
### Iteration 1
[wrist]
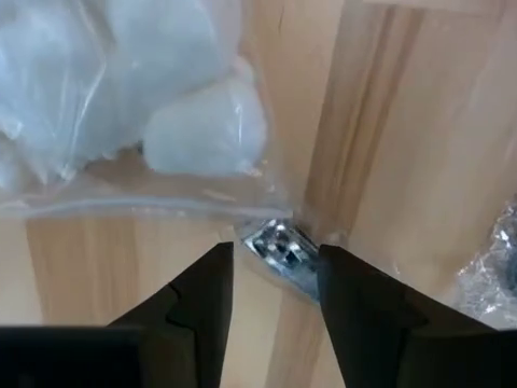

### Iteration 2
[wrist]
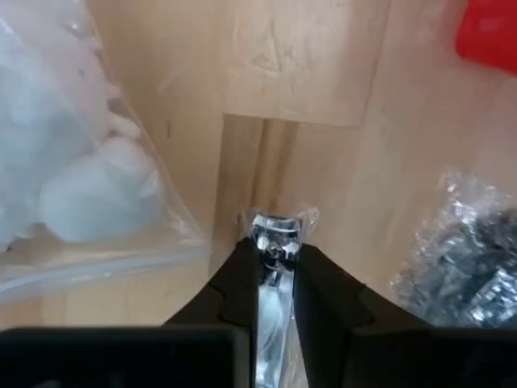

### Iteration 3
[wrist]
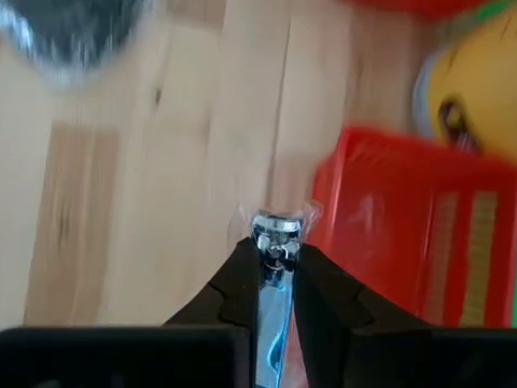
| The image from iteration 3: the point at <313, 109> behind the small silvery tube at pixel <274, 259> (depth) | 13.6cm. |
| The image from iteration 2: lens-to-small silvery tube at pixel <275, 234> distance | 10.2cm. |
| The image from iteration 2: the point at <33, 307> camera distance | 10.9cm. |
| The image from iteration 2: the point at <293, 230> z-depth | 10.3cm. |
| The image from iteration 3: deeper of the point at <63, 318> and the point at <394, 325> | The point at <63, 318>. |
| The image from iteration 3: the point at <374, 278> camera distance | 23.5cm. |
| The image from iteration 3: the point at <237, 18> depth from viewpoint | 22.2cm. |
